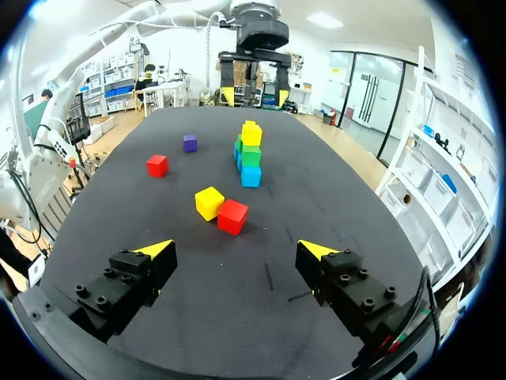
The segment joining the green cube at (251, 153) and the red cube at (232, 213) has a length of 0.116 m.
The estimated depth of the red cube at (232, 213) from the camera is 0.204 m.
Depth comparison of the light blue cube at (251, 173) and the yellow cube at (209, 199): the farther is the light blue cube.
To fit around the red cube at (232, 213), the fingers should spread 0.033 m.
